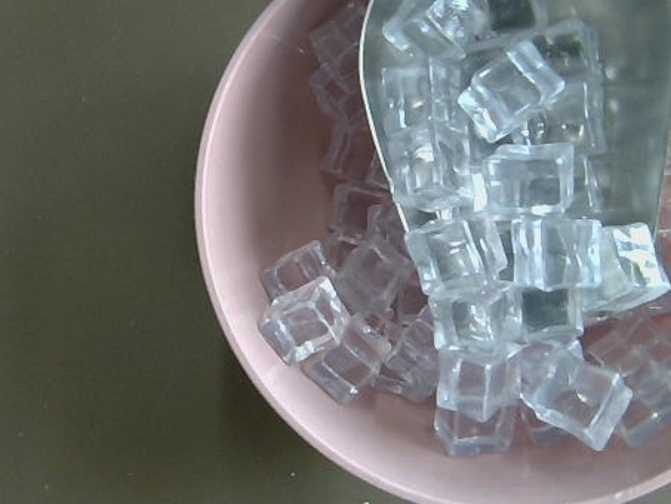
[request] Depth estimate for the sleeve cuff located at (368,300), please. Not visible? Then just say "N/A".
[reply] N/A
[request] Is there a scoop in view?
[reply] yes
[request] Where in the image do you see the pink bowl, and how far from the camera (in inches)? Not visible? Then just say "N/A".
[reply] (236,186), 9.6 inches
